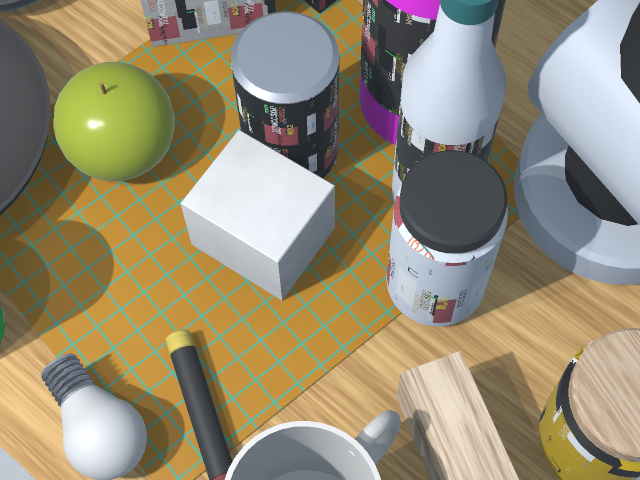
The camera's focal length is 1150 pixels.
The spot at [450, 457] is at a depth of 66.3 cm.
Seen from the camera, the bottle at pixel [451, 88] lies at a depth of 63.4 cm.
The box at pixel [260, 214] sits 71.2 cm from the camera.
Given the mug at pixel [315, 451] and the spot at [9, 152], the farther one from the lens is the spot at [9, 152].
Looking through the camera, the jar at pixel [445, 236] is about 63.3 cm away.
